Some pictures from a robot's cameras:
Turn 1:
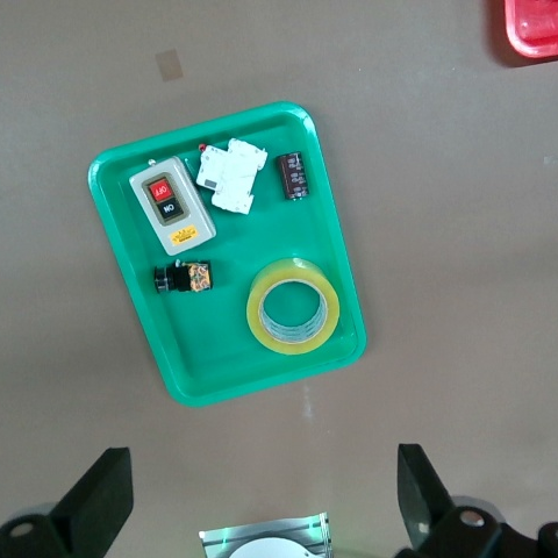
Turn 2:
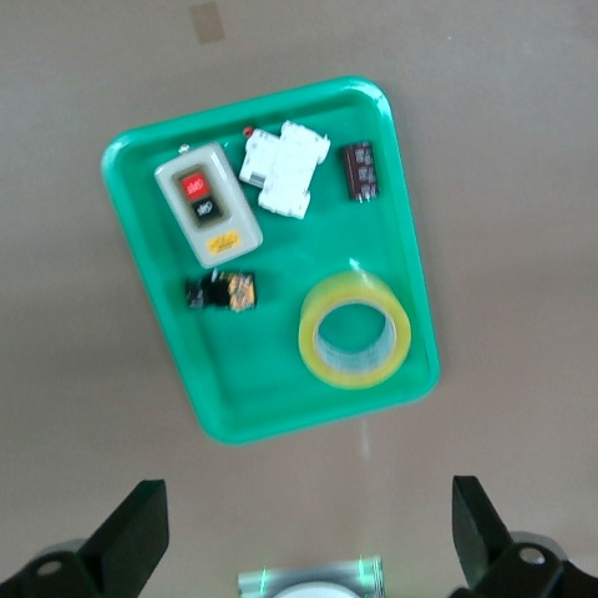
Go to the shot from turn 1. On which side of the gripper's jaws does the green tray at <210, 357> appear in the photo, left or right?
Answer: left
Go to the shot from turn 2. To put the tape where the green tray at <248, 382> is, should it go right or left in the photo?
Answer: left
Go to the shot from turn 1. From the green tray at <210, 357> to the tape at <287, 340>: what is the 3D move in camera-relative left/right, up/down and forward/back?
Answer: right by 103mm / up by 29mm / back by 43mm
